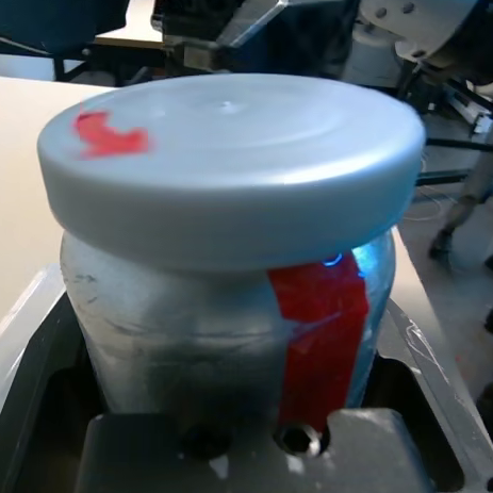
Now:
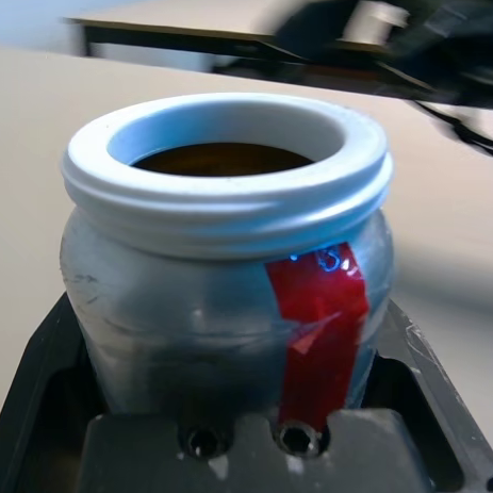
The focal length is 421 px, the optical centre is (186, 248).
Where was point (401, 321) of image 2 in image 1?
on the gripper
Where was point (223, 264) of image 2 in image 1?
moved
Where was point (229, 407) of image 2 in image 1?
on the gripper
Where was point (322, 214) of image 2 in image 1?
moved
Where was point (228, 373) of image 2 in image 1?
on the gripper
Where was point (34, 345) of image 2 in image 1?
on the gripper
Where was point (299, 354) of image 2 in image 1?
on the gripper
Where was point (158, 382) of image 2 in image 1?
on the gripper
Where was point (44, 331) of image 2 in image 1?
on the gripper
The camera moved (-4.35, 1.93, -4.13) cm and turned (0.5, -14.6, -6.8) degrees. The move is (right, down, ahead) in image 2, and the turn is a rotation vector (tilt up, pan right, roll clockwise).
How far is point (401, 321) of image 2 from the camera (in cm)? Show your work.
Match in image 1: it moves with the camera, so can't triangulate
Depth ≈ 8.6 cm
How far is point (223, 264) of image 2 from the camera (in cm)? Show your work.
Match in image 1: it moved, so can't triangulate
Depth ≈ 6.3 cm
